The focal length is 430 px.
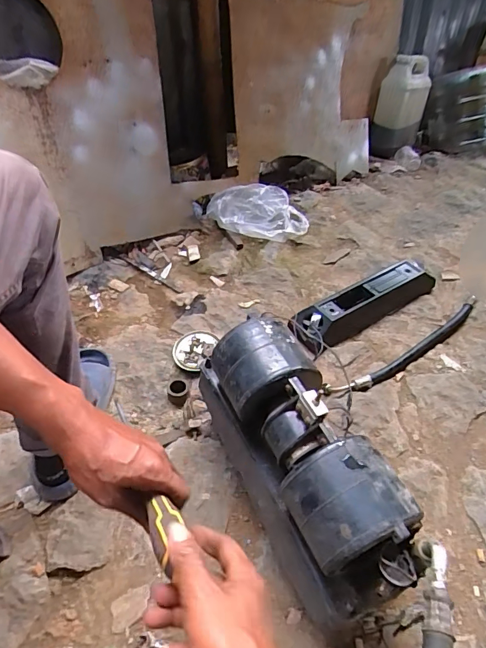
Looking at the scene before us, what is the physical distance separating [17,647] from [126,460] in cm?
42.3

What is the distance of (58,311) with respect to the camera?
0.560 metres

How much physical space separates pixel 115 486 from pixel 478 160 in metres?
1.636

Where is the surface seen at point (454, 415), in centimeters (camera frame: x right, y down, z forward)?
(40.6, 17.5, 82.2)

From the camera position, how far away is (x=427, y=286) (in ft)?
3.474

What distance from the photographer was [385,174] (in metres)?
1.469

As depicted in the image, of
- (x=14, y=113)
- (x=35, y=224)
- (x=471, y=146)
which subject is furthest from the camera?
(x=471, y=146)

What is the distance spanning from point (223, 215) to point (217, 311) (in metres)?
0.347

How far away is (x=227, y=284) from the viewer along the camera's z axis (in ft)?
3.563

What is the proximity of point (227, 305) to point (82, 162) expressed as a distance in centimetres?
47.9

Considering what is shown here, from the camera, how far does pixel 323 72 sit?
1305mm

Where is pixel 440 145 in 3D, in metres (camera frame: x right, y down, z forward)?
(0.755, -0.681, 1.637)

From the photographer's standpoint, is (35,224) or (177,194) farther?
(177,194)

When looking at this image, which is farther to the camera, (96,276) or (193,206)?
(193,206)

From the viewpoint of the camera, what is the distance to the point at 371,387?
2.827ft

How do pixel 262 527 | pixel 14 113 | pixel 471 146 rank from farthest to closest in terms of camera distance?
pixel 471 146
pixel 14 113
pixel 262 527

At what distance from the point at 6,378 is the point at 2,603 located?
0.461 m

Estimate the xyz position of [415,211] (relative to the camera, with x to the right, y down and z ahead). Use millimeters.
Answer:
(527, -346, 1311)

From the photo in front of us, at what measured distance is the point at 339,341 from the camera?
3.113 ft

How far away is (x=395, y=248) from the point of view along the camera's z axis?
1.199 metres

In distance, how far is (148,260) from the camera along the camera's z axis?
3.751ft

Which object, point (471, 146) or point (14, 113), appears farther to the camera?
point (471, 146)

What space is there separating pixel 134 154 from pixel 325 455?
0.895m
